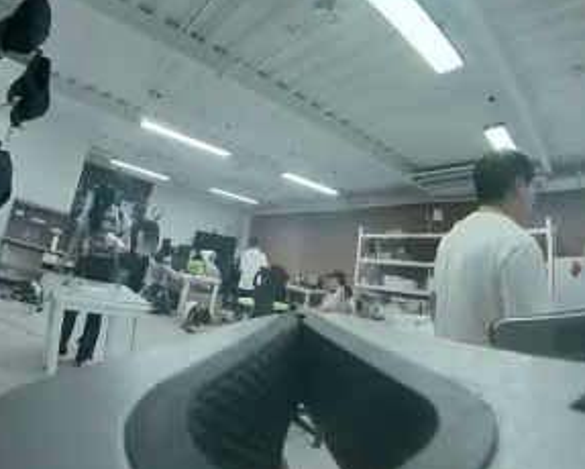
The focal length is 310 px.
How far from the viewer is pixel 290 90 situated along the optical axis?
2.85 meters

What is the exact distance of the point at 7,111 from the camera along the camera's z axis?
1.07 meters

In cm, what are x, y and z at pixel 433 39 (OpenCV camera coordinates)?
(82.7, -108.7, 143.9)

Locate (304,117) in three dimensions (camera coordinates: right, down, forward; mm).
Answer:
(130, -1216, 3029)

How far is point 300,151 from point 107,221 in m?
2.92

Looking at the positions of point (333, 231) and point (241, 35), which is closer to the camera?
point (241, 35)

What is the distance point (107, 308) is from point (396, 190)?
4538 millimetres

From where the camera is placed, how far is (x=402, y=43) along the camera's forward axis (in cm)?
193.4

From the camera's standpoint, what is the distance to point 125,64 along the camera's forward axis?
2619 millimetres

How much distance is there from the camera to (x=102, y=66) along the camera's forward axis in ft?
8.80

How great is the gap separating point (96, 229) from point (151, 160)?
2647 mm

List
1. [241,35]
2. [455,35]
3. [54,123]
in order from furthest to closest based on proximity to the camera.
[54,123] → [241,35] → [455,35]

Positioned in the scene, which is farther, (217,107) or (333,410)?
(217,107)

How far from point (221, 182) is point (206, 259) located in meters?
1.28

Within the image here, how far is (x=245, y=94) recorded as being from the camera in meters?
3.01

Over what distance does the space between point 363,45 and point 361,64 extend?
24.0cm

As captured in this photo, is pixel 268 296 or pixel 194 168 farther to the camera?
pixel 194 168

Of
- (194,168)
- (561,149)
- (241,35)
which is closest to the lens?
(241,35)

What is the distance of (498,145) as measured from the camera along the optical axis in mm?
2592

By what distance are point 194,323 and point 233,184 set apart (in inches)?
87.51

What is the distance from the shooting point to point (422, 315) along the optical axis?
4.29 metres

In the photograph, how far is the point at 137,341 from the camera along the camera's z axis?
325.3 cm

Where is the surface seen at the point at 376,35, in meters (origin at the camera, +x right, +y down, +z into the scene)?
(0.629, -1.435, 1.898)
